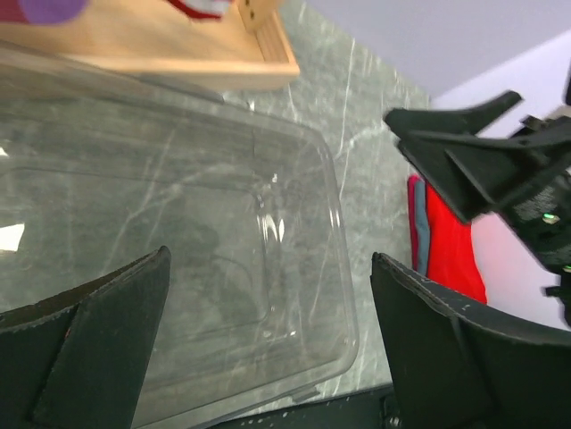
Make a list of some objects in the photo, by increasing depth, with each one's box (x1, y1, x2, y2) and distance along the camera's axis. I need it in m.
clear plastic container: [0, 46, 358, 429]; 0.366 m
wooden tray: [0, 0, 300, 91]; 0.433 m
red cloth: [426, 185, 487, 304]; 0.720 m
red cloth: [408, 175, 420, 271]; 0.770 m

